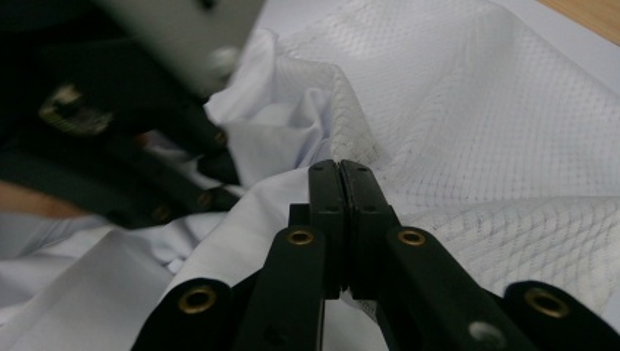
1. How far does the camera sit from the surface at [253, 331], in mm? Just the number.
49
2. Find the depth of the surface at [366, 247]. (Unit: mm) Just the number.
81
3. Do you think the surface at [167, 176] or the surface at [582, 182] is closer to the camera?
surface at [167, 176]
